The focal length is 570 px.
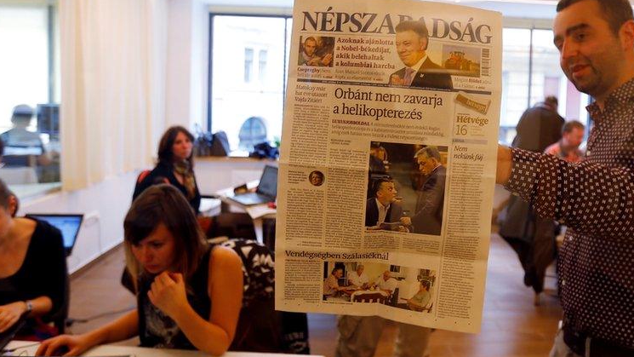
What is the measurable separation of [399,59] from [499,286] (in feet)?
13.5

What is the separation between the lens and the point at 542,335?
3601 millimetres

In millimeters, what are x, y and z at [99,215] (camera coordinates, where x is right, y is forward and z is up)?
(-1927, 5088, -332)

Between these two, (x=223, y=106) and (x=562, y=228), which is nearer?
(x=562, y=228)

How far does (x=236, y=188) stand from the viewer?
4.37 metres

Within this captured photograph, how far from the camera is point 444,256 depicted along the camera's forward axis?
872 millimetres

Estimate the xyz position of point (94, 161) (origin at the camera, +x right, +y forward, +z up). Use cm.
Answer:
(-184, 476, 14)

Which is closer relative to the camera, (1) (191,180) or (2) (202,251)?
(2) (202,251)

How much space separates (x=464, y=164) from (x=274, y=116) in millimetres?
6280

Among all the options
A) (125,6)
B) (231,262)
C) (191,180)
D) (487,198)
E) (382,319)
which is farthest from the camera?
(125,6)

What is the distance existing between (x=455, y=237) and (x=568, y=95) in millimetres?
1299

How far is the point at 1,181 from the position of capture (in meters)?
1.92

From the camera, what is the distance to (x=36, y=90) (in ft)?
14.0

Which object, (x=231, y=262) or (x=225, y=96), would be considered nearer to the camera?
(x=231, y=262)

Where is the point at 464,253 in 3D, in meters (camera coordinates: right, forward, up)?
(0.22, 0.87, -0.11)

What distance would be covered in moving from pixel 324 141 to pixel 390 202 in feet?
0.45

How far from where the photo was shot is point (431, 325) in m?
0.87

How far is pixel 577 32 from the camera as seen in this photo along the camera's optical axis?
3.38 feet

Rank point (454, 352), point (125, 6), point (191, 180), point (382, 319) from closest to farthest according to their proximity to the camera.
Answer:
point (382, 319), point (454, 352), point (191, 180), point (125, 6)

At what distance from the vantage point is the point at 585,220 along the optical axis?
2.70 feet

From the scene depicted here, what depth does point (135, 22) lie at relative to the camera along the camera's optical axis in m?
5.63

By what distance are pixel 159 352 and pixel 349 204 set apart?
919 mm

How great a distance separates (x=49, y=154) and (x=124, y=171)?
3.90 feet
